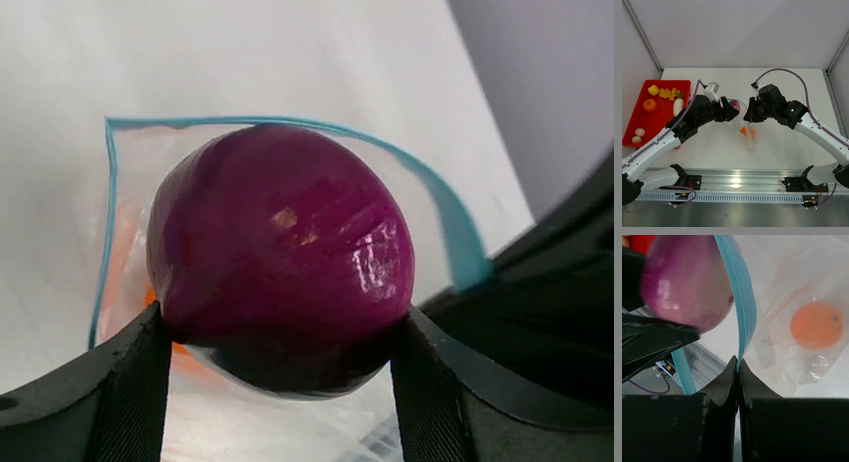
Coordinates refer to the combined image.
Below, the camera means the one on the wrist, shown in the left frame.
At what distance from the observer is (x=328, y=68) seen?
1.793 ft

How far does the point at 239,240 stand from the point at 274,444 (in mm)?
347

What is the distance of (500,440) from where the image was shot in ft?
0.236

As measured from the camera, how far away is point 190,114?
1.424 feet

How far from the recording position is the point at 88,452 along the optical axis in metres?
0.078

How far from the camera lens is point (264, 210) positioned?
112 millimetres

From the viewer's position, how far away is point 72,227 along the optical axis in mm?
356

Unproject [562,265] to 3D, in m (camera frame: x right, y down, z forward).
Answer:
(0.077, 0.011, 0.153)

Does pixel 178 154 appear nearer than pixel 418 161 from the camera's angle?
Yes

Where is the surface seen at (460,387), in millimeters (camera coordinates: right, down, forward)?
(27, 27, 88)

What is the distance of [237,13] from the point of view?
49.0 centimetres

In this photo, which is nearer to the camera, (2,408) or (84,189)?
(2,408)

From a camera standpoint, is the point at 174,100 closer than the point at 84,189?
No

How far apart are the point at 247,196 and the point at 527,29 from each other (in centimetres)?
71.6

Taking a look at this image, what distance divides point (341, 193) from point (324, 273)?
20 millimetres

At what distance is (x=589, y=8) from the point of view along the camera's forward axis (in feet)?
2.105

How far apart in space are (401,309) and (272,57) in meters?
0.427

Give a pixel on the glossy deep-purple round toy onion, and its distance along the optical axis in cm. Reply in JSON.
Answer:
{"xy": [281, 253], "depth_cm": 11.0}
